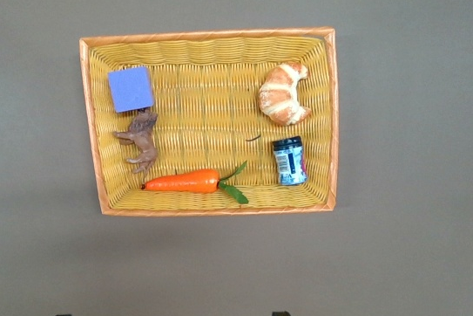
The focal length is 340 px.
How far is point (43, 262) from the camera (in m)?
0.658
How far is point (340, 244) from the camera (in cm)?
63.1
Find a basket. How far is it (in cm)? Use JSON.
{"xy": [206, 75], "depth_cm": 57.6}
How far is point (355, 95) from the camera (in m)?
0.576
